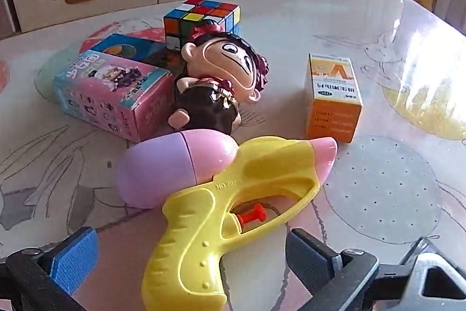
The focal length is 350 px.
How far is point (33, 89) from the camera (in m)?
0.292
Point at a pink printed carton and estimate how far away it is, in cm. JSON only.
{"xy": [125, 97], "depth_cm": 21.1}
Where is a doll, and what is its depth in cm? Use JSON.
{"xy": [225, 72], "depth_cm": 22.2}
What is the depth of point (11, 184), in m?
0.212
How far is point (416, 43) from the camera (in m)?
0.335
